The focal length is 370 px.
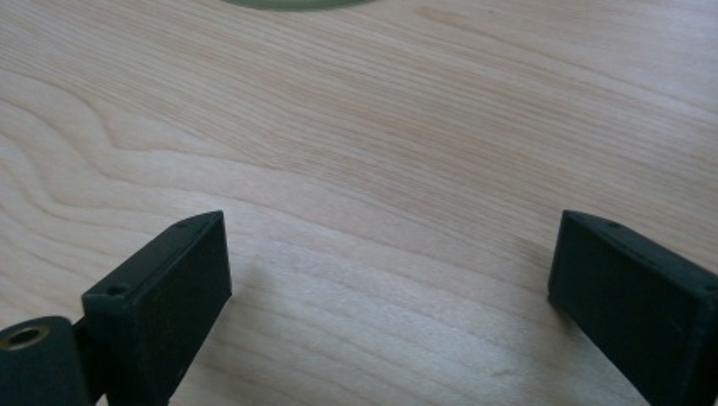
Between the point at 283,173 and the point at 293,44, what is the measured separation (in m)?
0.060

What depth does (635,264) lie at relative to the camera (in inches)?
2.49

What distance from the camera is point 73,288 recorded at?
104 millimetres

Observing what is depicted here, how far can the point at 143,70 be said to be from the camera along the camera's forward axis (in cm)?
14.4

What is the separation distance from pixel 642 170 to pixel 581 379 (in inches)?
2.70

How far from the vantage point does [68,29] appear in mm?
157

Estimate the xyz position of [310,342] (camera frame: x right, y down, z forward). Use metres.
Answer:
(-0.012, 0.036, 0.095)

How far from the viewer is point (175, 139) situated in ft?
0.418

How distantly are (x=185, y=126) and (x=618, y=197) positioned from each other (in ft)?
0.471

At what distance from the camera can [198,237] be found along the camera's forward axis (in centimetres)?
7.5

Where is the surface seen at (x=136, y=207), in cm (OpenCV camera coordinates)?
(-7.0, 0.1, 11.6)

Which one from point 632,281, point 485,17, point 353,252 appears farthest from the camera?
point 485,17

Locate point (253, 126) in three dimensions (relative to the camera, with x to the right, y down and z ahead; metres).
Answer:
(-0.037, -0.027, 0.128)

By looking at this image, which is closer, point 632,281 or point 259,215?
point 632,281

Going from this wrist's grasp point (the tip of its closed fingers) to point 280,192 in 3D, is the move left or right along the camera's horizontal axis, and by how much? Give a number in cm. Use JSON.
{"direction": "left", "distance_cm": 3.3}

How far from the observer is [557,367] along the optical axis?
0.296 ft

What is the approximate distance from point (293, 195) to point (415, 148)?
0.043 m

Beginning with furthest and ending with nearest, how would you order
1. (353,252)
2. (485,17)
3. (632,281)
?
(485,17)
(353,252)
(632,281)

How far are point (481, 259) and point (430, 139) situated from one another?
0.141 ft

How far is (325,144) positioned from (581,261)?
8.1 cm

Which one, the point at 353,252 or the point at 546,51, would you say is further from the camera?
the point at 546,51

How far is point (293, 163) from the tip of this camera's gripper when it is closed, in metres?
0.037

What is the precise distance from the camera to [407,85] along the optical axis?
0.440 ft

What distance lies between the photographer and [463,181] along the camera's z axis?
0.377 feet

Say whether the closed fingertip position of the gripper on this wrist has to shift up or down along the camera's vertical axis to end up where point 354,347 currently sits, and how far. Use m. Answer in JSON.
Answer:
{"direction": "down", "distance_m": 0.031}

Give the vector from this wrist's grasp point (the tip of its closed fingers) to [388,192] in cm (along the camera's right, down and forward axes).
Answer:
(0.1, -1.0, 0.2)

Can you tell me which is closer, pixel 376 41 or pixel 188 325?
pixel 188 325
